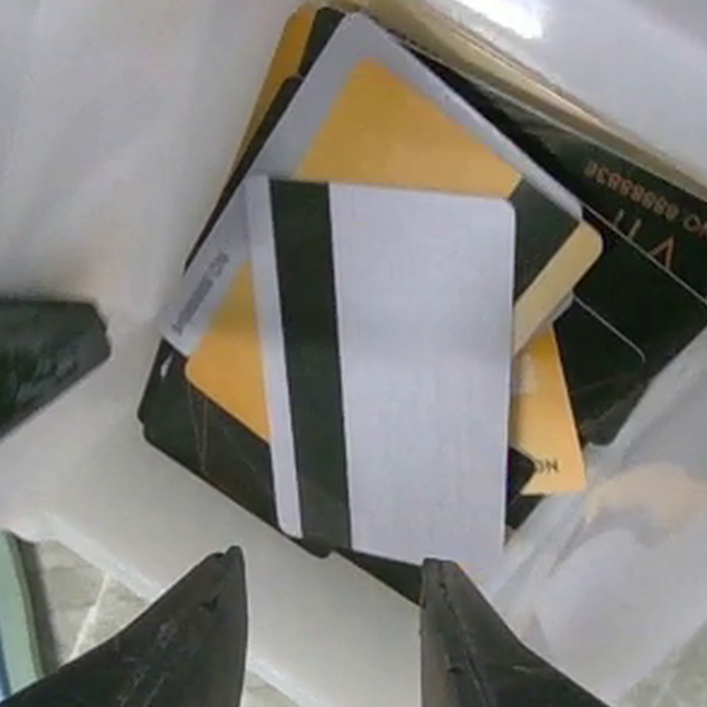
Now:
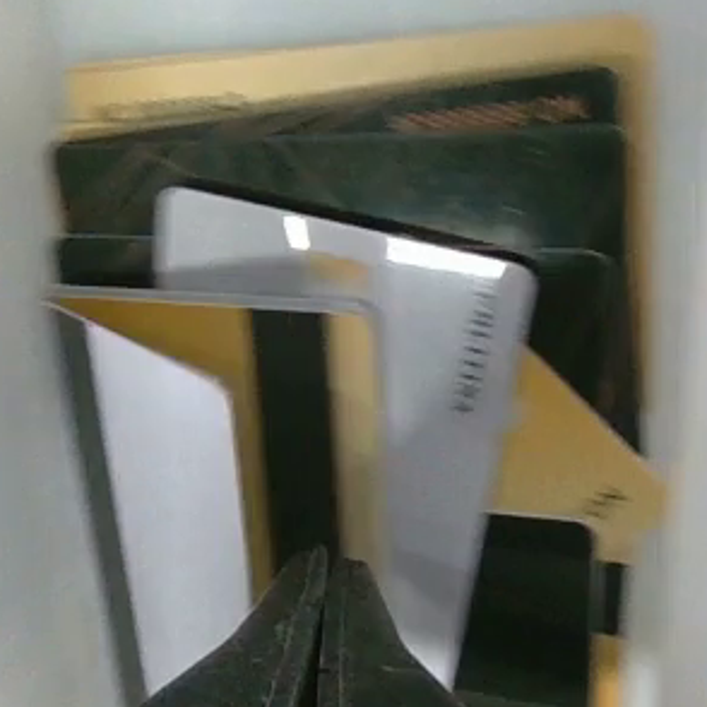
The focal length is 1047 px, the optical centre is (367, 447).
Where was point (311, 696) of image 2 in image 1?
on the gripper
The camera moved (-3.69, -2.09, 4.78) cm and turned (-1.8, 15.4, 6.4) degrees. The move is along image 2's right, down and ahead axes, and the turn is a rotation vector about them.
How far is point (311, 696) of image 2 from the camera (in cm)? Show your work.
Same point in image 1: it moves with the camera, so can't triangulate
Depth ≈ 9.4 cm
